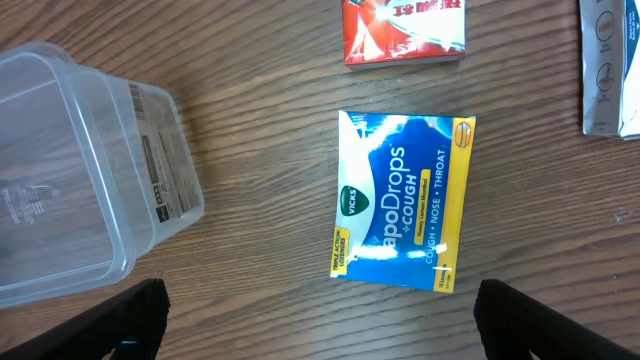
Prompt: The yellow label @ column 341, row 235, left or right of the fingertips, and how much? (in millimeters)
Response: right by 15

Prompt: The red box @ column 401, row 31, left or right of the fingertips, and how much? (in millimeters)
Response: right by 49

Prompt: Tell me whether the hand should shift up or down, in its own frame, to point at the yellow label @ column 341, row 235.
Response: down

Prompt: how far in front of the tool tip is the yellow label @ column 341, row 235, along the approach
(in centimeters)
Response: 10.7

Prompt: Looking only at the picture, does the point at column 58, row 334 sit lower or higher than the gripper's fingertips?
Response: lower

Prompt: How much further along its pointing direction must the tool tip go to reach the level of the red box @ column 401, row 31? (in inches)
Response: 5.4

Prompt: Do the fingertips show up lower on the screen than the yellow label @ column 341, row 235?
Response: yes

